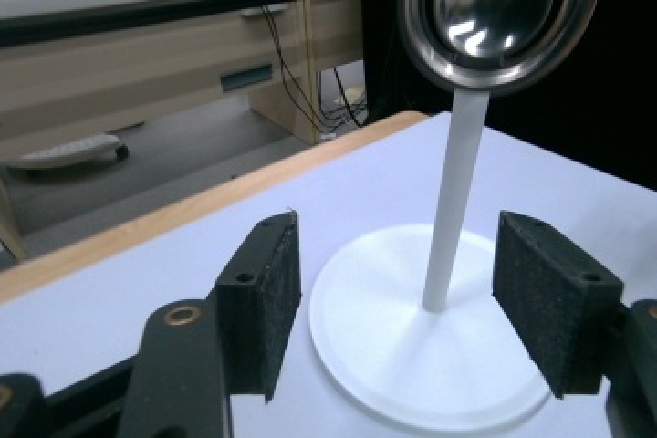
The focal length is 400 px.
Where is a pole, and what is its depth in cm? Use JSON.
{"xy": [453, 194], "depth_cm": 26.5}
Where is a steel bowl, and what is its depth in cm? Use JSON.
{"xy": [497, 41], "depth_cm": 19.4}
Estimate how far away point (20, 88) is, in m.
1.078
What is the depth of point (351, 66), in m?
2.129
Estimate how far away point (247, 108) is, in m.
2.127
